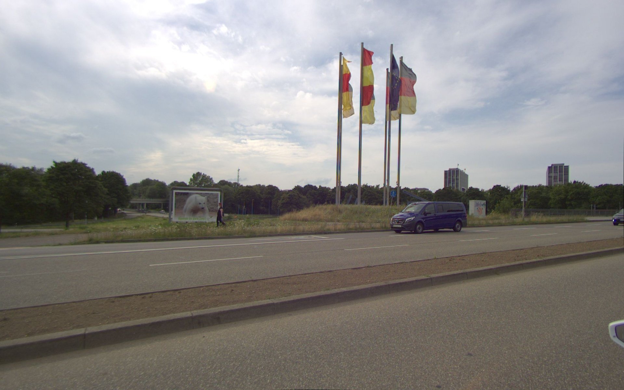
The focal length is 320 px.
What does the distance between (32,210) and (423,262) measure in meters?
66.2

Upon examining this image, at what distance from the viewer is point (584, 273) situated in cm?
683

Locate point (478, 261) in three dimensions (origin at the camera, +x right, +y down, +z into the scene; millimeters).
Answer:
(3697, 1390, 7198)

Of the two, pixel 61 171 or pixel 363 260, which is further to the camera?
pixel 61 171

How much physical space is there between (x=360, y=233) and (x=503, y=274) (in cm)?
1052

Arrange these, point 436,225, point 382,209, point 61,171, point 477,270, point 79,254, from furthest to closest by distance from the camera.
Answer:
point 61,171 > point 382,209 > point 436,225 > point 79,254 > point 477,270

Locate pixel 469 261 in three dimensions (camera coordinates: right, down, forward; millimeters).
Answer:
(3477, 1382, 7154)

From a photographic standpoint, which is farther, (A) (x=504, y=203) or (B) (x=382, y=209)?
(A) (x=504, y=203)

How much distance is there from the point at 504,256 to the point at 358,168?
30.0 metres

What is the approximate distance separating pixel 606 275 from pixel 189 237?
15.7 m

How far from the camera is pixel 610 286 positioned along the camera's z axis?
18.8 feet

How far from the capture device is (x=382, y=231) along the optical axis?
18.3 meters

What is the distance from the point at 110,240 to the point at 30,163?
53.3 m

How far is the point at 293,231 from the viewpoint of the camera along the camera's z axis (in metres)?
18.5

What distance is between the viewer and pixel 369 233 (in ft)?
54.6

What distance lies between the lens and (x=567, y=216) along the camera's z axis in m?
35.2

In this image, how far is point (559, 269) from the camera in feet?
23.7

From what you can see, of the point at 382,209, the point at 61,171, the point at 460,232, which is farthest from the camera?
the point at 61,171

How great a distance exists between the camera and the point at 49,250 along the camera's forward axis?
10790 mm

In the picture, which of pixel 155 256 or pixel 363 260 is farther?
pixel 155 256

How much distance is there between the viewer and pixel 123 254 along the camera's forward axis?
960cm

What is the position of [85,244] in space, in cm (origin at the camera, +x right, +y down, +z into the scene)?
(-944, 187, 1319)

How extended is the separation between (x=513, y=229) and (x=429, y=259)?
15.0m
